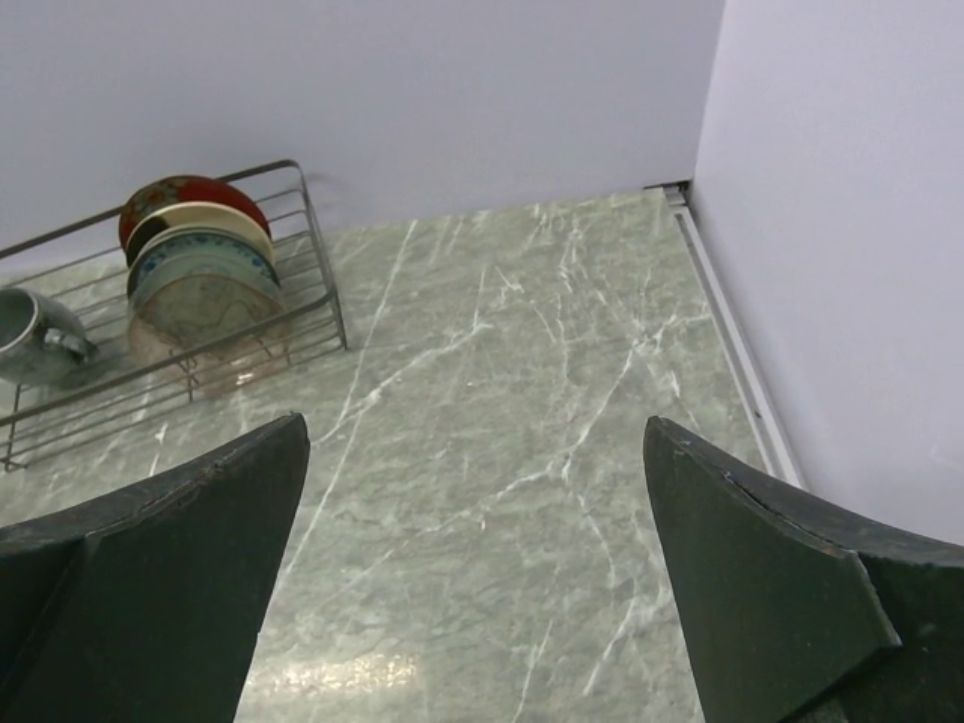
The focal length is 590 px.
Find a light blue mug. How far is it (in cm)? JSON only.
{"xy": [45, 347], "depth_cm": 60.7}
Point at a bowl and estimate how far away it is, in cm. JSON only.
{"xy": [175, 189], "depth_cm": 62.1}
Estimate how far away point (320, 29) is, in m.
0.59
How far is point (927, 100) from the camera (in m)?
0.35
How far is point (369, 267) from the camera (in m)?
0.74
